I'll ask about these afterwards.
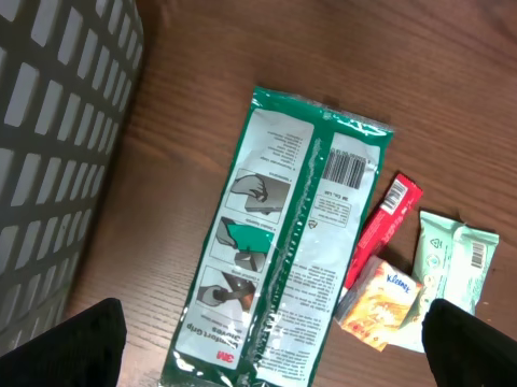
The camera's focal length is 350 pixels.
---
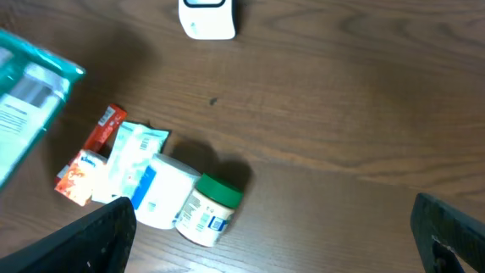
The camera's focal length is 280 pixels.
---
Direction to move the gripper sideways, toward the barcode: left.
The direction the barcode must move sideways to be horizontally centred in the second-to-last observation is left.
